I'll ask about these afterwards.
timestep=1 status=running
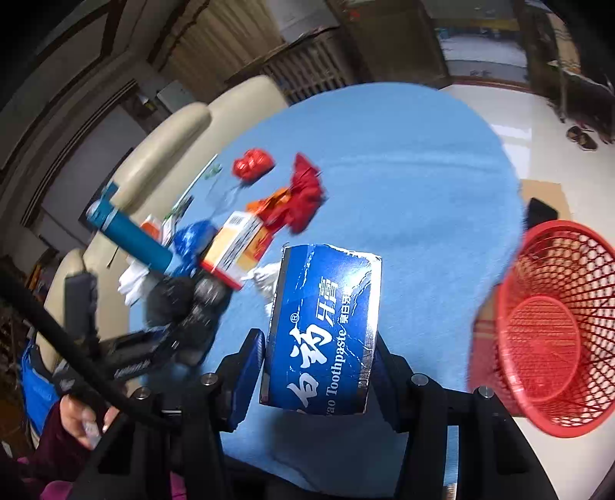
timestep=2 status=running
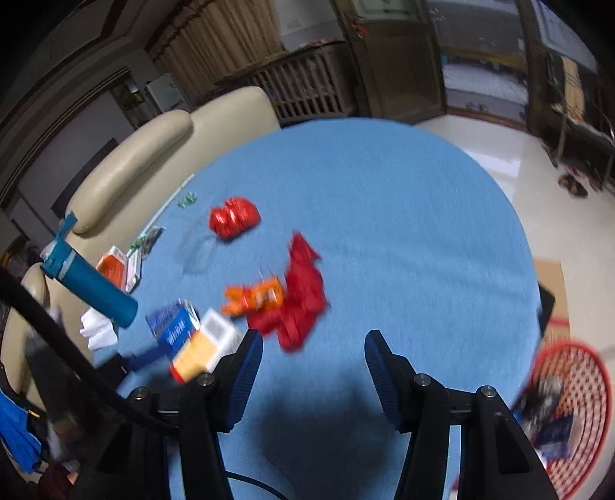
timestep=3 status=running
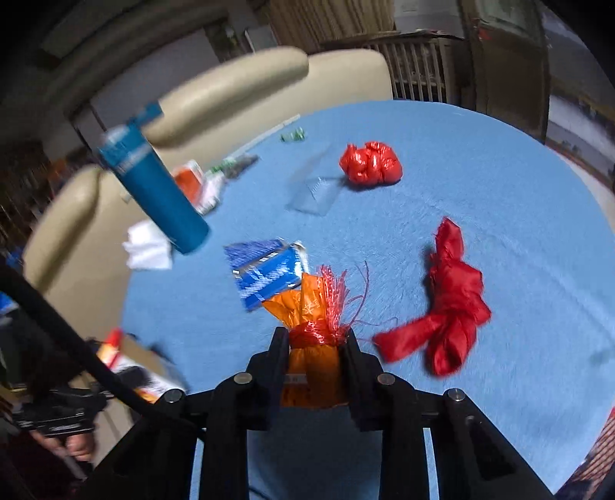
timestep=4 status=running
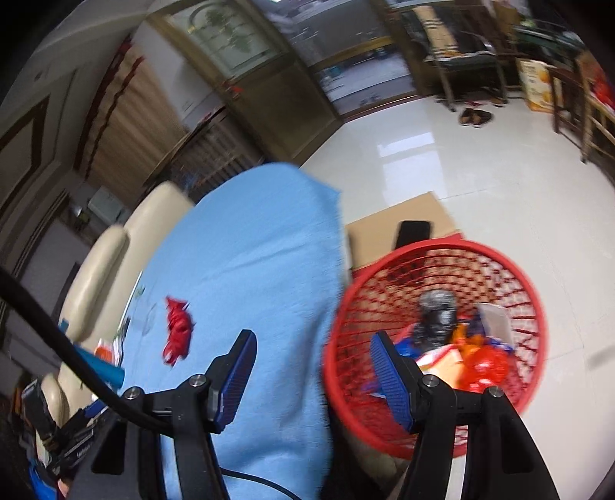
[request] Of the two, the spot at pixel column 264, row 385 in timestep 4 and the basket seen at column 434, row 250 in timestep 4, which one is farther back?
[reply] the basket seen at column 434, row 250 in timestep 4
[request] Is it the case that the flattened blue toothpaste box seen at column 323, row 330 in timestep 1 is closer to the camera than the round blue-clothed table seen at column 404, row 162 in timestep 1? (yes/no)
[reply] yes
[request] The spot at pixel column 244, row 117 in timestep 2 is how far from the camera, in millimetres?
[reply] 737 mm
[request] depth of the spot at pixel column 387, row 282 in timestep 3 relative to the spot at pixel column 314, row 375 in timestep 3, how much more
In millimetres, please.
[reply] 103 mm
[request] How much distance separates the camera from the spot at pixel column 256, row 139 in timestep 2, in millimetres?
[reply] 652 mm
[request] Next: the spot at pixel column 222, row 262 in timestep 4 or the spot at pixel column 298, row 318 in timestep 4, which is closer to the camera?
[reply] the spot at pixel column 298, row 318 in timestep 4
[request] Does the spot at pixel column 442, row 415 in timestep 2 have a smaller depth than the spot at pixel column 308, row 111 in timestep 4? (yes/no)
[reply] yes
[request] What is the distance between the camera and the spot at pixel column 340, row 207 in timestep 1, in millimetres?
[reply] 268 mm
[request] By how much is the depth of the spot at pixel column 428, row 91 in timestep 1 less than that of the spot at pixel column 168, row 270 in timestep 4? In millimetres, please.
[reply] 237 mm
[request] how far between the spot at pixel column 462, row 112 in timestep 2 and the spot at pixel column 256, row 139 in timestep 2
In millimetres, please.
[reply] 2276 mm
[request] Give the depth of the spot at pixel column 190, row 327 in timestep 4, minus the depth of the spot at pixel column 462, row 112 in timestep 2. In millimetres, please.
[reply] -1266 mm
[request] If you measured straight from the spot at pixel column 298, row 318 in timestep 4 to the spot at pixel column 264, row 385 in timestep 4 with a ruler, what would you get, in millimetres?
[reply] 80 mm
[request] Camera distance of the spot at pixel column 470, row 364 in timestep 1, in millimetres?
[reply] 126 mm
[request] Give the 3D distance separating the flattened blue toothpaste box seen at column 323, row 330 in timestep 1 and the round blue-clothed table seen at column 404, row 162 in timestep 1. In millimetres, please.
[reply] 256 mm
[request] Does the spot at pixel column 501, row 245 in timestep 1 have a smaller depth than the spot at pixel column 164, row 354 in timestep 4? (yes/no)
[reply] yes
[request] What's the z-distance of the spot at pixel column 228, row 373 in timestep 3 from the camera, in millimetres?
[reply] 195 mm
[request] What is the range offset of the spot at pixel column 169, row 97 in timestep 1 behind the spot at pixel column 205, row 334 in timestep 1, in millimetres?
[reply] 2645 mm
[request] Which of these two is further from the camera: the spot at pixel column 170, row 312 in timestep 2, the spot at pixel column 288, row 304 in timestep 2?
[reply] the spot at pixel column 170, row 312 in timestep 2
